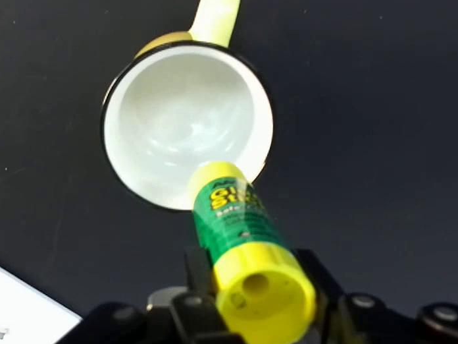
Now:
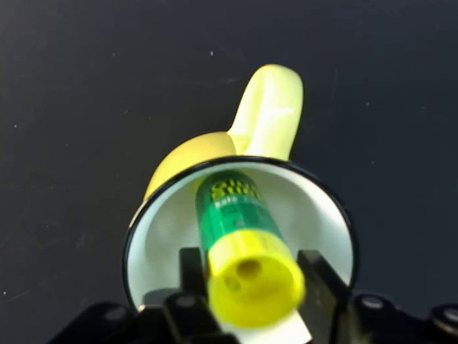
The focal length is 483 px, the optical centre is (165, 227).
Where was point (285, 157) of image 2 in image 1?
[225, 45]
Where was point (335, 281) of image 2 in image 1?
on the gripper
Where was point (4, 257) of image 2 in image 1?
[5, 137]
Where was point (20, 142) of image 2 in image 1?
[17, 36]
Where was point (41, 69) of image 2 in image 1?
out of view
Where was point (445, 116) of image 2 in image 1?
[367, 22]
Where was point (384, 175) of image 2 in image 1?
[317, 72]
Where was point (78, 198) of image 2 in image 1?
[66, 87]
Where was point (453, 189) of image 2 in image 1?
[372, 86]
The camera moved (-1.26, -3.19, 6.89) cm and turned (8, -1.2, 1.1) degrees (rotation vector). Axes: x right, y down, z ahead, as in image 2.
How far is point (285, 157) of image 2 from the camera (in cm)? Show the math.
Same point in image 1: (225, 45)
Lens distortion: small
Corrected for the turn = (225, 45) rotated by (-8, 1.2, -1.1) degrees = (230, 117)
Shift in x = 230 - 285 = -55 px
Pixels from centre = 230 - 165 = 65 px
Depth = (focal length × move right - pixels from centre × move ahead) / shift = (483 × (-1.26) - 65 × 6.89) / (-55) = (-608.58 - 447.85) / (-55) = -1056.43 / (-55) = 19.2 cm
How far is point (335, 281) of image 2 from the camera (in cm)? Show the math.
Same point in image 1: it moves with the camera, so can't triangulate
Depth by eye ≈ 14.3 cm
